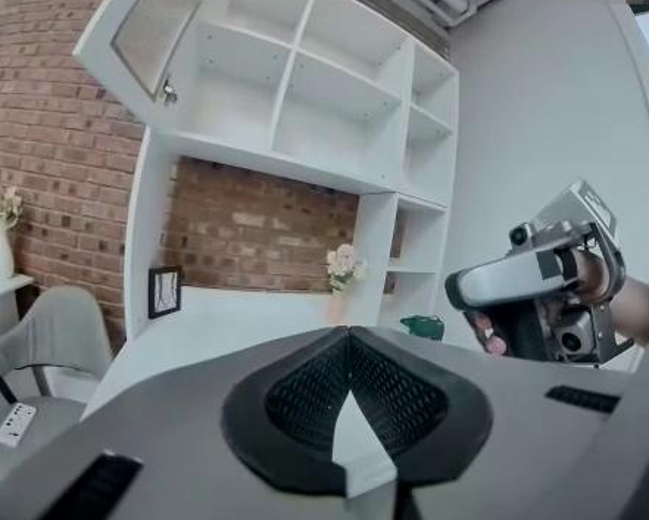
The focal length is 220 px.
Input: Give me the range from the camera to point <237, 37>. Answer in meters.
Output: around 0.401 meters
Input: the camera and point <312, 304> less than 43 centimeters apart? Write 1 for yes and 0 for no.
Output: 0
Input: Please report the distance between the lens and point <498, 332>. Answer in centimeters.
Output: around 13.8 centimeters
